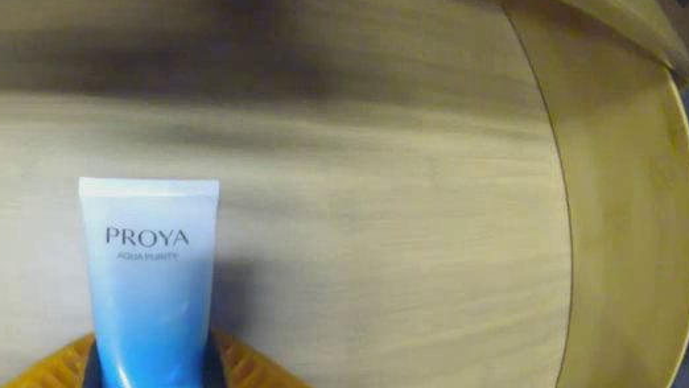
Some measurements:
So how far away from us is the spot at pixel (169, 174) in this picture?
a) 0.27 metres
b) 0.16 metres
b
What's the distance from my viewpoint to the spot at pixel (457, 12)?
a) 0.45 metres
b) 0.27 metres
b
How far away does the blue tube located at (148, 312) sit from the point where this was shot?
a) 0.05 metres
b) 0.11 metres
b
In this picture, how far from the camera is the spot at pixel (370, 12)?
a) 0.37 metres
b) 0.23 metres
b
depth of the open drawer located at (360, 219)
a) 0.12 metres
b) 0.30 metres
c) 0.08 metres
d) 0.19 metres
d
